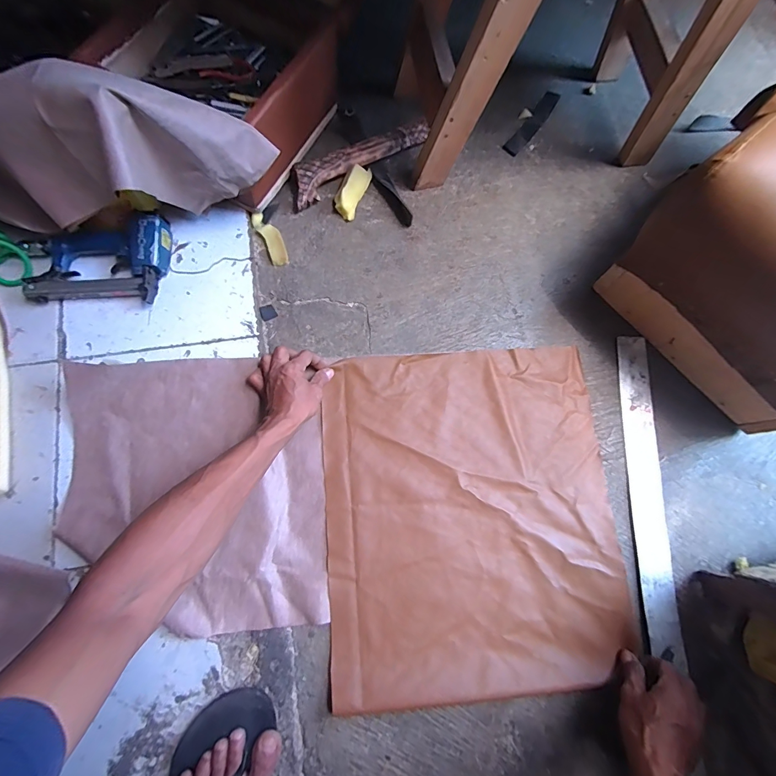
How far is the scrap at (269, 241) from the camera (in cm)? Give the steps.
Endpoints: (256, 212), (285, 265)
True size: about 10.4 cm
Size in pixels = sqrt((285 - 256)^2 + (265 - 212)^2) = 60 px
Focal length: about 380 px
Distance = focal length * true size / size in pixels = 380 * 10.4 / 60 = 65.9 cm
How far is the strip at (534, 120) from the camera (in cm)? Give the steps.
Endpoints: (557, 93), (508, 153)
True size: about 15.1 cm
Size in pixels = sqrt((557 - 508)^2 + (153 - 93)^2) = 77 px
Distance = focal length * true size / size in pixels = 380 * 15.1 / 77 = 74.5 cm
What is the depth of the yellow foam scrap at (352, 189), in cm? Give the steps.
Endpoints: (363, 167), (340, 216)
True size: about 9.5 cm
Size in pixels = sqrt((363 - 340)^2 + (216 - 167)^2) = 54 px
Distance = focal length * true size / size in pixels = 380 * 9.5 / 54 = 66.9 cm
